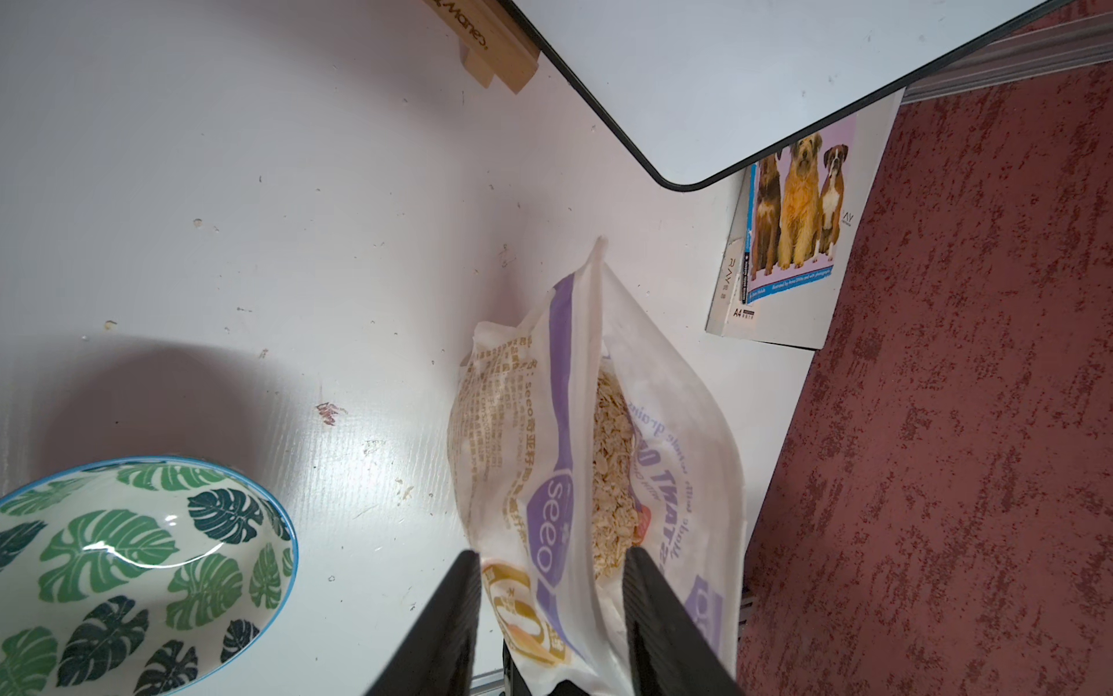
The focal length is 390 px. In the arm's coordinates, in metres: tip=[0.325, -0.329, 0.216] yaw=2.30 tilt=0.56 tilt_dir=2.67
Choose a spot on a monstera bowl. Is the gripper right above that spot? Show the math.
Monstera bowl: pixel (148, 549)
Where the gripper would land: (399, 351)
Offset right in the image: about -0.140 m
Offset up in the image: about -0.082 m
Image right, in the arm's axes = (cos(yaw), sin(yaw)) = (cos(2.30), sin(2.30)) = (-0.666, 0.746)
Image up, in the arm's axes = (-sin(yaw), cos(yaw)) = (-0.746, -0.666)
Move = offset right * image right + offset up * image up = -0.140 * (-0.666, 0.746) + (-0.082) * (-0.746, -0.666) = (0.154, -0.050) m
Target = tip + move = (0.325, -0.329) + (0.154, -0.050) = (0.479, -0.379) m
Length of the move = sqrt(0.154^2 + (-0.050)^2) = 0.162 m
Lined up (within 0.02 m)? 0.162 >= 0.02, so no
